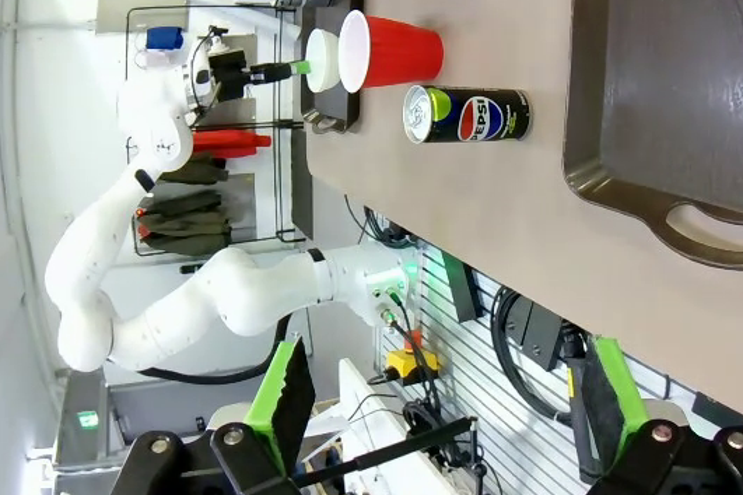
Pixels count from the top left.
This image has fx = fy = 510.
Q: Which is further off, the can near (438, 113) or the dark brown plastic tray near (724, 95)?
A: the can
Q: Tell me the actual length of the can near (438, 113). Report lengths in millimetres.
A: 121 mm
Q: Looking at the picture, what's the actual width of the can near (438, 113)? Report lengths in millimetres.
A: 46 mm
